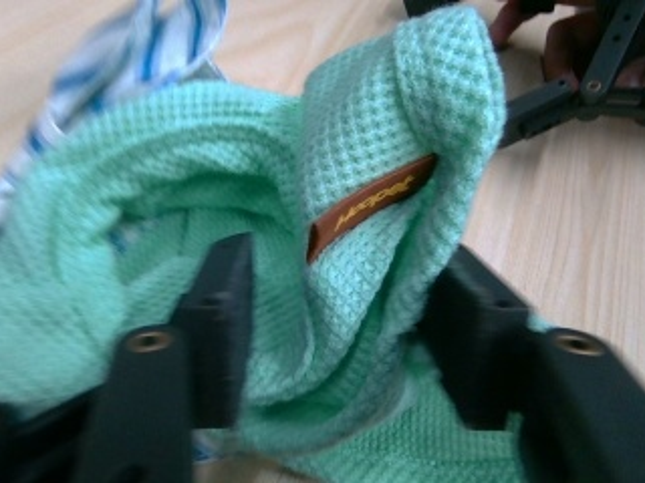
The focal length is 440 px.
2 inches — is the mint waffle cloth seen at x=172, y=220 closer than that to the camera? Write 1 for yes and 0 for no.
0

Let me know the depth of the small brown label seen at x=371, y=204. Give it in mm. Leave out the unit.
81

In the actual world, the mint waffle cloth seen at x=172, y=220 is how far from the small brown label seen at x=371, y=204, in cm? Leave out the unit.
5.7

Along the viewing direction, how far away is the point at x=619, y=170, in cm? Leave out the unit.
25.0

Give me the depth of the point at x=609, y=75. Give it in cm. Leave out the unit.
18.2

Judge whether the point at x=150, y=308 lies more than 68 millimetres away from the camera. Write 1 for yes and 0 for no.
1

